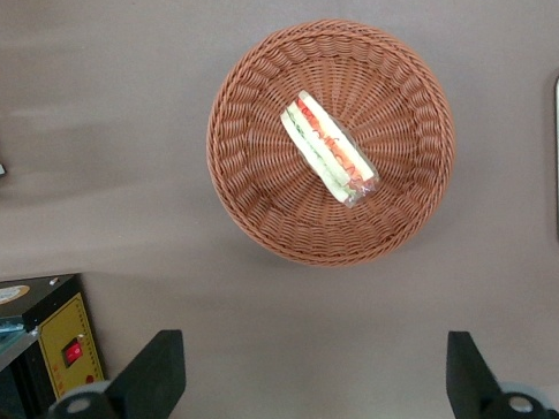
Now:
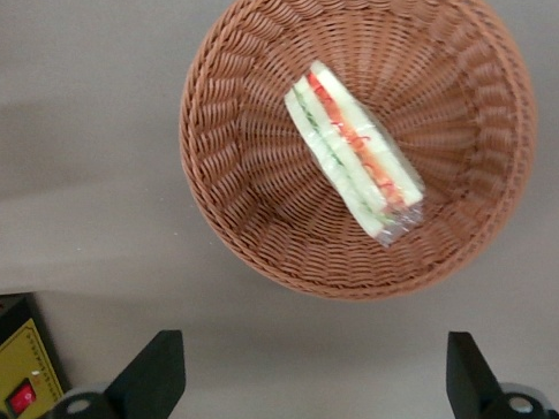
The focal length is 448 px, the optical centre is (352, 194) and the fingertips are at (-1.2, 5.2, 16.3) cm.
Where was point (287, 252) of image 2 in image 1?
[282, 231]
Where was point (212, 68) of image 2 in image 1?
[231, 95]
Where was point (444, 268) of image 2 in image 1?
[397, 239]
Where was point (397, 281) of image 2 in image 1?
[363, 250]
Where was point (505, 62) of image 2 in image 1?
[430, 90]
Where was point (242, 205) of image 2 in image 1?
[249, 196]
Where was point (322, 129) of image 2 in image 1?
[306, 135]
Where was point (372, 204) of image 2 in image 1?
[341, 180]
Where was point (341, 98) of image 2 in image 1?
[319, 113]
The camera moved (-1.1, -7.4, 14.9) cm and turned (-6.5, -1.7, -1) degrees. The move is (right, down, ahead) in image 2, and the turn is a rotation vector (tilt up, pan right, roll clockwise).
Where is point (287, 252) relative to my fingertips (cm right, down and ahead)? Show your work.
Same point in image 1: (282, 231)
Lens distortion: small
Without the rotation = (282, 231) rotated by (6.5, 1.7, 1) degrees = (296, 179)
Disparity in y = 179 - 252 = -73 px
Pixels from centre = 179 - 194 = -15 px
Depth = (focal length * move down - pixels from centre * move ahead) / disparity = (448 * (-7.4) - (-15) * 14.9) / (-73) = (-3315.2 - (-223.5)) / (-73) = -3091.7 / (-73) = 42.4 cm
Right of the camera = (x - centre x) * depth / focal length = (287 - 352) * 42.4 / 448 = -6.2 cm
Down from the camera = (y - centre y) * depth / focal length = (252 - 194) * 42.4 / 448 = 5.5 cm
Offset = (right, down, depth) - fingertips = (-6.2, 5.5, 42.4) - (-1.2, 5.2, 16.3) = (-5.0, 0.3, 26.1) cm
Between the fingers? no
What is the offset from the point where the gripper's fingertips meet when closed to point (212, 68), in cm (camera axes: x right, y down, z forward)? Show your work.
Same point in image 1: (231, 95)
Lens distortion: small
Without the rotation = (231, 95) rotated by (6.5, 1.7, 1) degrees = (244, 39)
Disparity in x = 244 - 212 = 32 px
Pixels from centre = 244 - 352 = -108 px
Depth = (focal length * move right - pixels from centre * move ahead) / disparity = (448 * (-1.1) - (-108) * 14.9) / 32 = (-492.8 - (-1609.2)) / 32 = 1116.4 / 32 = 34.9 cm
Right of the camera = (x - centre x) * depth / focal length = (212 - 352) * 34.9 / 448 = -10.9 cm
Down from the camera = (y - centre y) * depth / focal length = (68 - 194) * 34.9 / 448 = -9.8 cm
Offset = (right, down, depth) - fingertips = (-10.9, -9.8, 34.9) - (-1.2, 5.2, 16.3) = (-9.7, -15.0, 18.6) cm
Between the fingers? no
